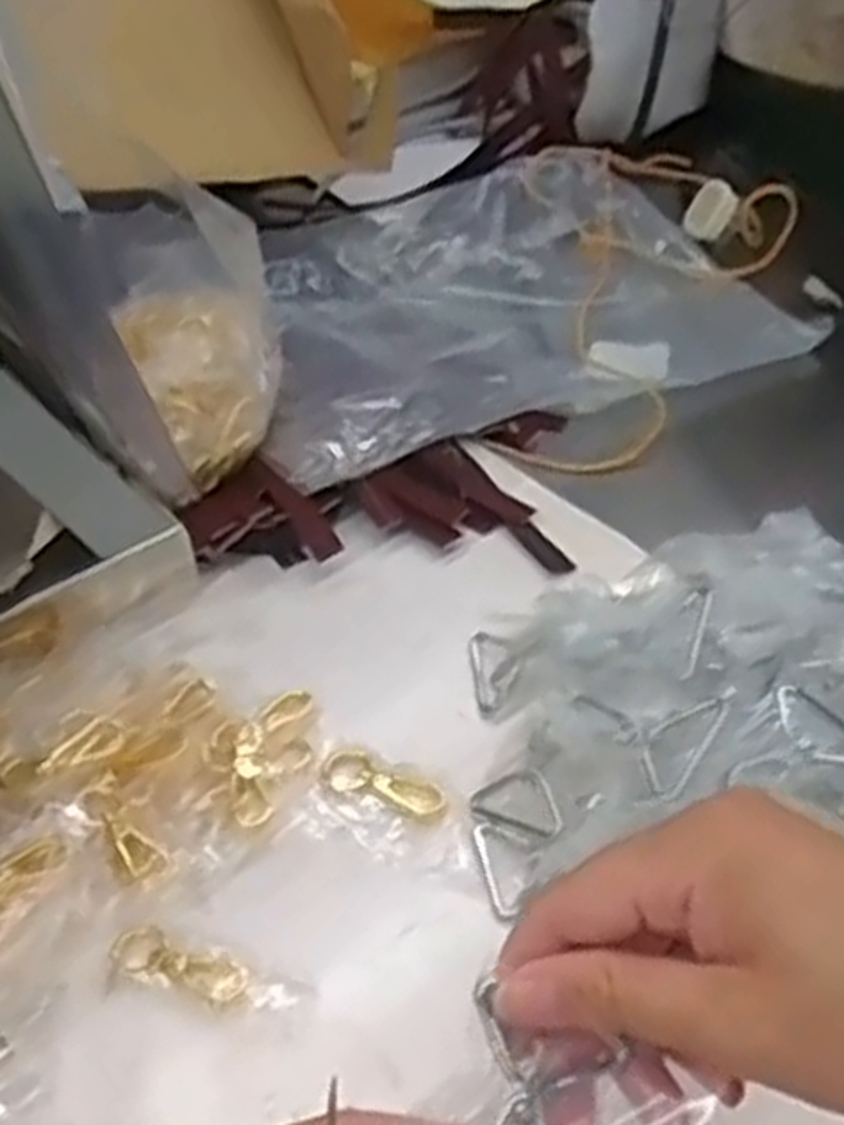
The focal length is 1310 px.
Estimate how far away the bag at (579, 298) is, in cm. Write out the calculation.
Endpoints: (279, 471), (830, 320)
True size ≈ 35.3 cm
Size in the image = √((830 - 279)² + (471 - 320)²) = 571 px
Distance from the camera = focal length · true size / size in the image = 1310 · 35.3 / 571 = 81.0 cm
